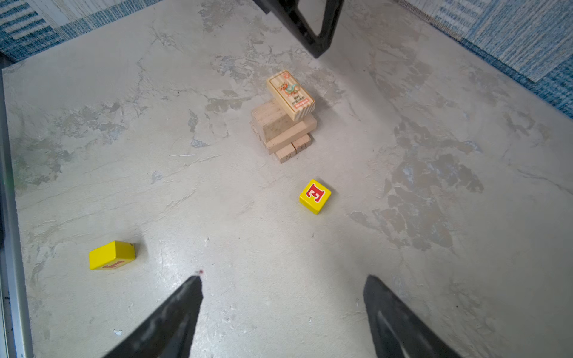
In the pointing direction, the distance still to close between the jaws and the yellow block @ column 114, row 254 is 9.8cm.
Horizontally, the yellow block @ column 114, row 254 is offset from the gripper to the left.
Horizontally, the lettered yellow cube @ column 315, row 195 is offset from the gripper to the right.
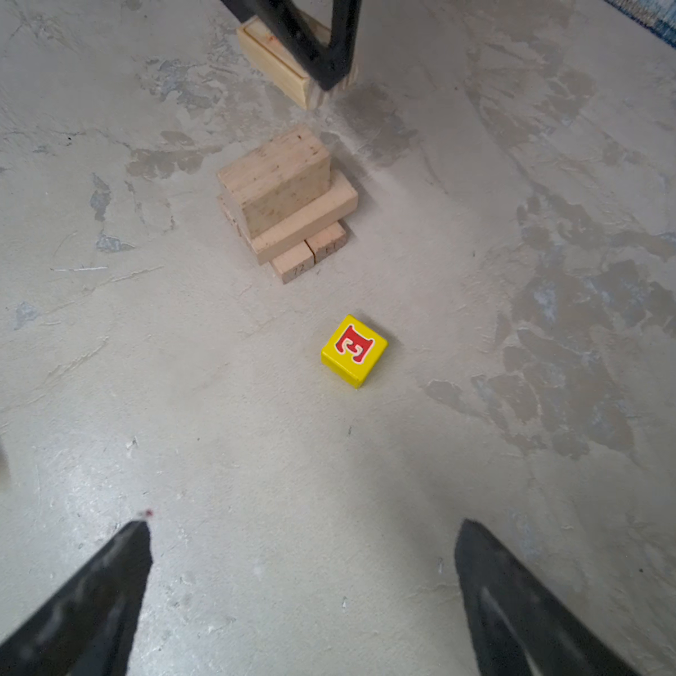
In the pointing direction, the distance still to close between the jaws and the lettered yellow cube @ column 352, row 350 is 12.9cm.
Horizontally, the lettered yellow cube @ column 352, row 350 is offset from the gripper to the right.
